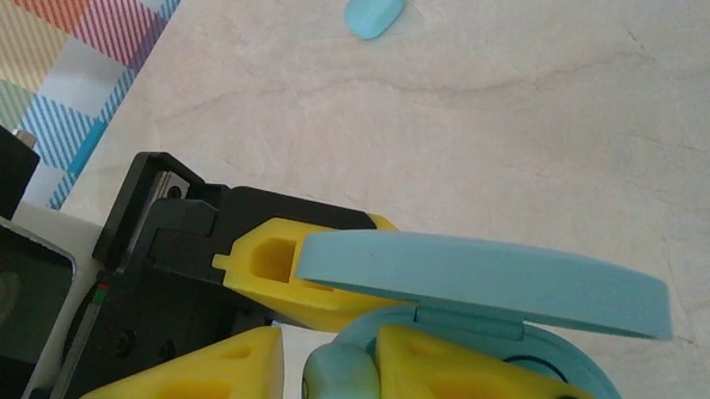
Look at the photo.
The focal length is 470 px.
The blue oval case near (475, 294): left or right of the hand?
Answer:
Right.
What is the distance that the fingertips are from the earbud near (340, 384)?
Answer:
0.009 m.
